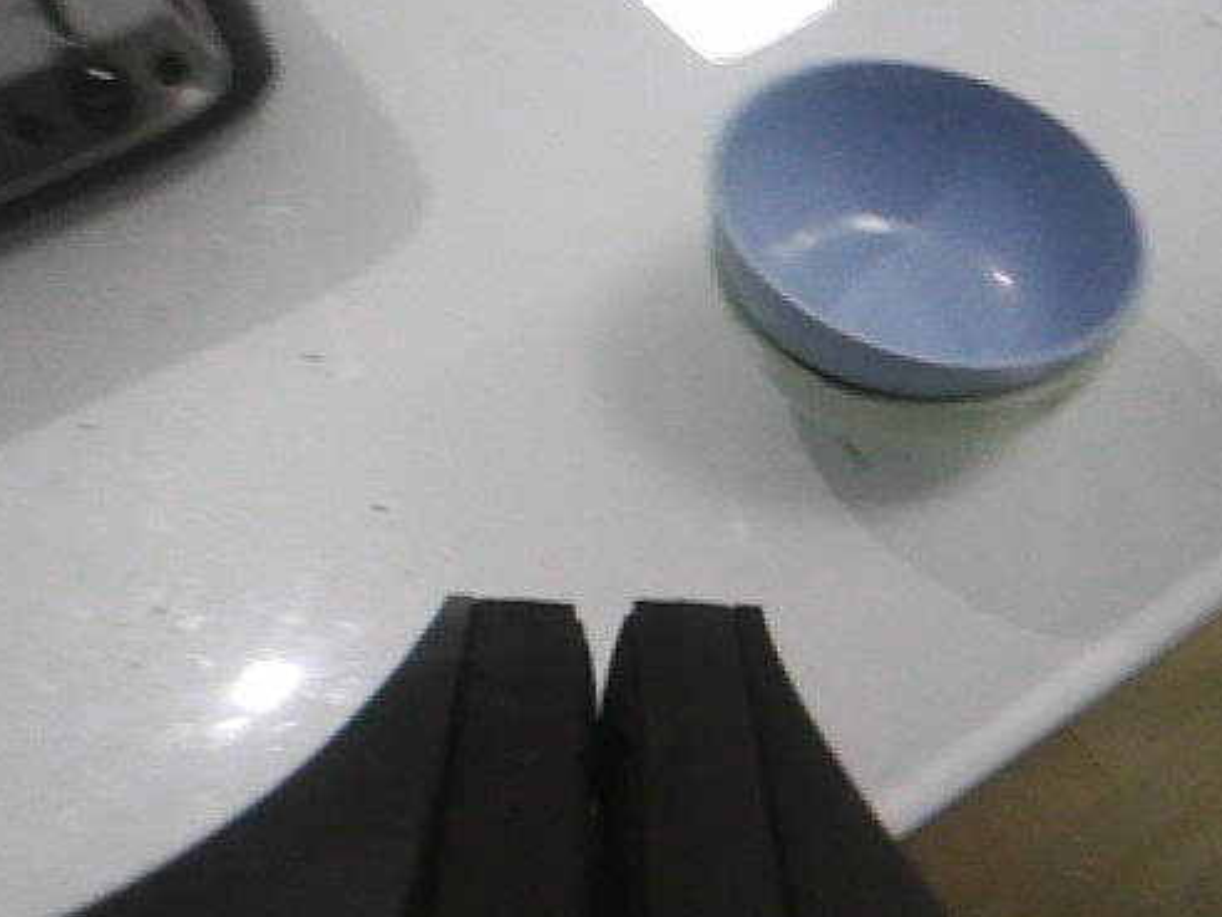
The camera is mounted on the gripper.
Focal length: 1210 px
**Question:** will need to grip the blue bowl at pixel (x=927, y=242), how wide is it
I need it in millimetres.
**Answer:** 133

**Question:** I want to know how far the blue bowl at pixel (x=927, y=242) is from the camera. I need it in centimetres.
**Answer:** 43.4

